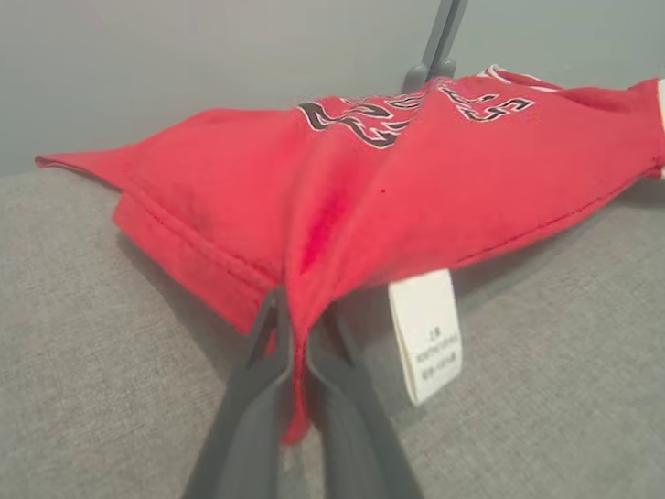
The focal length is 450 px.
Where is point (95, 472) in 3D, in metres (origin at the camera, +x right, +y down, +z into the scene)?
(-0.074, 0.070, 0.138)

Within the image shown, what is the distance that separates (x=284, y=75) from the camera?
559 mm

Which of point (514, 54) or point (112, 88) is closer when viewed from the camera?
point (112, 88)

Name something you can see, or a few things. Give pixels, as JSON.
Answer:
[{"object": "white care label", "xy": [424, 335]}]

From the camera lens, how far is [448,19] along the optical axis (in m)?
0.661

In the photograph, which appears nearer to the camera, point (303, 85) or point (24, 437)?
point (24, 437)

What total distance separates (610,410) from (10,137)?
0.505 m

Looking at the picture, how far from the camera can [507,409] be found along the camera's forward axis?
0.175m

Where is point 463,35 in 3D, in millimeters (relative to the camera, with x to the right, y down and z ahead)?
(201, -330, 704)

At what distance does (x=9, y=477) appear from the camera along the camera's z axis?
13.3 cm

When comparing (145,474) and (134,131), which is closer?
(145,474)

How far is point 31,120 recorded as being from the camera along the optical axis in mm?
412

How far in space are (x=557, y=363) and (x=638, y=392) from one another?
0.119ft

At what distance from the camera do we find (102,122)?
45.8cm

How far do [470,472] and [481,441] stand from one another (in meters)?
0.012

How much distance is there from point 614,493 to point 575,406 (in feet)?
0.103

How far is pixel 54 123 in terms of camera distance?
0.427 metres

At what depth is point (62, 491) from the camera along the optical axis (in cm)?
13.3
